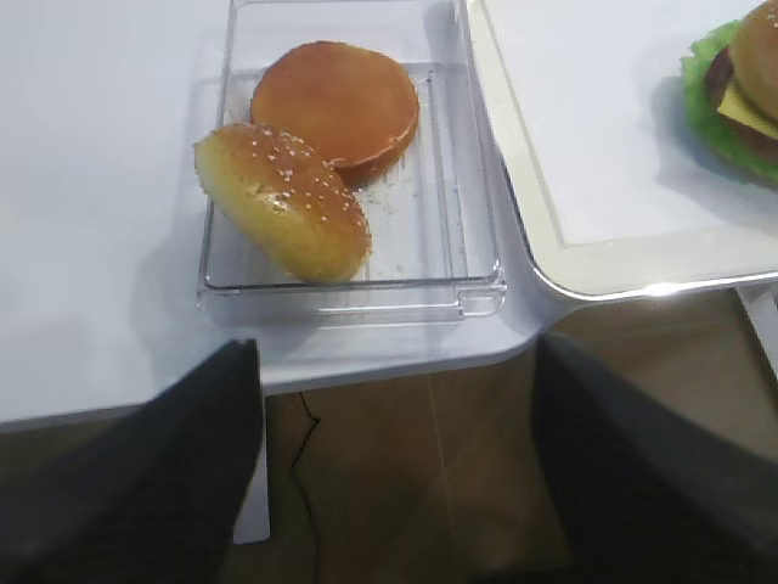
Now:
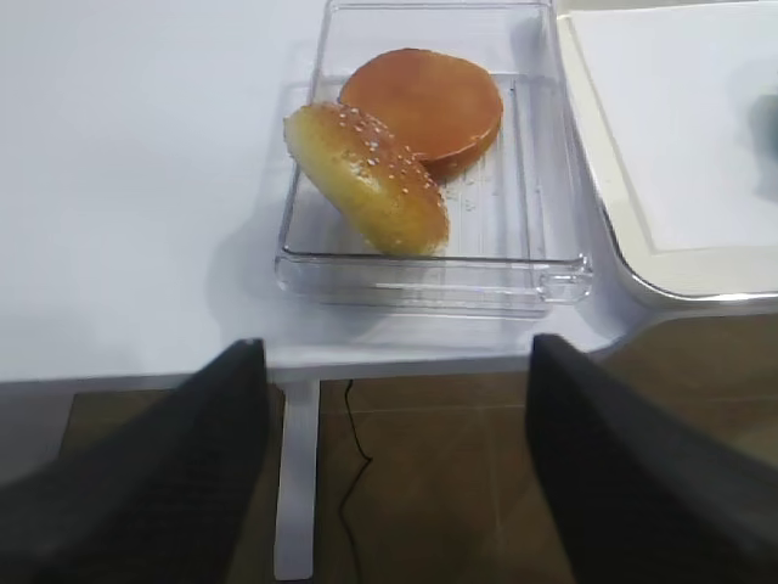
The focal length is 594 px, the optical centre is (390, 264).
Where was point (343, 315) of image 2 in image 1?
[272, 332]
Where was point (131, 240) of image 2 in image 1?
[44, 266]
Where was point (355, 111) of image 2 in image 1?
[268, 133]
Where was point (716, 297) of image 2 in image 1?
[617, 294]
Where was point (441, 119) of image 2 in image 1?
[358, 122]
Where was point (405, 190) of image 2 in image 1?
[323, 218]
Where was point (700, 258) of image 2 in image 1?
[607, 251]
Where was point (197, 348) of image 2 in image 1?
[125, 378]
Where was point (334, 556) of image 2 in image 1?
[290, 515]
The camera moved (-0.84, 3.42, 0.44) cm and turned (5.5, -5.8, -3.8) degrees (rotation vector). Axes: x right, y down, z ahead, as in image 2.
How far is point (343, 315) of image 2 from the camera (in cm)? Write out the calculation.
Match in image 1: (272, 332)
Lens distortion: small
With the camera's turn undone = (272, 332) rotated by (-5.5, 5.8, 3.8) degrees = (326, 383)
Disparity in y = 383 - 315 = 68 px
Pixels from centre = 383 - 264 = 119 px
Depth = (focal length × move down - pixels from centre × move ahead) / disparity = (594 × 3.42 - 119 × 0.44) / 68 = (2031.48 - 52.36) / 68 = 1979.12 / 68 = 29.1 cm
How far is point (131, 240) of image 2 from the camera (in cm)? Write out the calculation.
Match in image 1: (44, 266)
Lens distortion: small
With the camera's turn undone = (44, 266) rotated by (-5.5, 5.8, 3.8) degrees = (118, 302)
Disparity in y = 302 - 240 = 62 px
Pixels from centre = 302 - 264 = 38 px
Depth = (focal length × move down - pixels from centre × move ahead) / disparity = (594 × 3.42 - 38 × 0.44) / 62 = (2031.48 - 16.72) / 62 = 2014.76 / 62 = 32.5 cm
